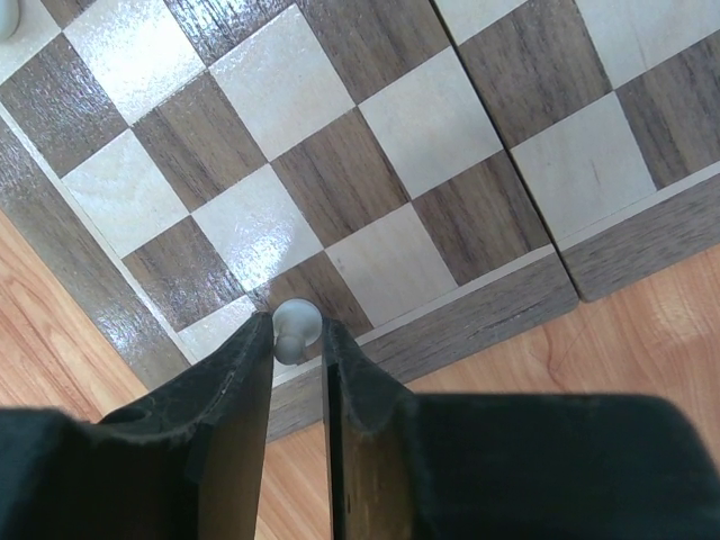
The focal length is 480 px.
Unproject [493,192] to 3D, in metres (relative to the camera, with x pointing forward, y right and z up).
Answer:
(0.140, 0.037, 0.022)

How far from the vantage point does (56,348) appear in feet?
0.63

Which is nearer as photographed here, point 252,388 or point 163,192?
point 252,388

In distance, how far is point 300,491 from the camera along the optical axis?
0.707 feet

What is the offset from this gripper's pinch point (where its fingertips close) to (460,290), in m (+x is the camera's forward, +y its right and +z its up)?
(0.003, 0.050, 0.011)

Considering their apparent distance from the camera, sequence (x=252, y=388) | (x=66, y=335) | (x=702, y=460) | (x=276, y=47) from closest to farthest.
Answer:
(x=702, y=460) < (x=252, y=388) < (x=276, y=47) < (x=66, y=335)

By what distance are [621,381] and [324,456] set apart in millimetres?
121

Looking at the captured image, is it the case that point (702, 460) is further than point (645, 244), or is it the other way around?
point (645, 244)

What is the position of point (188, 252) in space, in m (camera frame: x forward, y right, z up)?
(0.149, -0.055, 0.006)

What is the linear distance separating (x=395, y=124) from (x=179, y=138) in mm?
62

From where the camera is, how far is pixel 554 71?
12.8cm

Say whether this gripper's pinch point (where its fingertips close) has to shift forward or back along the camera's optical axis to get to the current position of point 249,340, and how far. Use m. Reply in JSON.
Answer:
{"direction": "back", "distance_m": 0.031}

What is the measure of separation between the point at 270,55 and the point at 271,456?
162mm

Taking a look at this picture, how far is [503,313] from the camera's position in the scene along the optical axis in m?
0.15

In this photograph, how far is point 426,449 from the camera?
0.03 m

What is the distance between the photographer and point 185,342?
161 millimetres

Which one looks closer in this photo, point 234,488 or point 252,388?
point 234,488

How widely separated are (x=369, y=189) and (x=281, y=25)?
0.163ft

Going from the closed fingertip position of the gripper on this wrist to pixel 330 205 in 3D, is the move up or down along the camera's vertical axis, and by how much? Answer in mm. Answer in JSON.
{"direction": "up", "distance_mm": 36}

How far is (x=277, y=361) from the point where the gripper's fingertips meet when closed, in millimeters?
21

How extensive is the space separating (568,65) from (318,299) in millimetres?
94

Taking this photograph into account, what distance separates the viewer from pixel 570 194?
0.14 m

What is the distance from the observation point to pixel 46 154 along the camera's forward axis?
139mm

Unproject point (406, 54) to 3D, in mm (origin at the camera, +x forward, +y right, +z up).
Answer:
(127, 12, 56)

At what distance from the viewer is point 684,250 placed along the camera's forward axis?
145 mm

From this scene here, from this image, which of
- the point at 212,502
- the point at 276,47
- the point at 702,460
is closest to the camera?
the point at 702,460
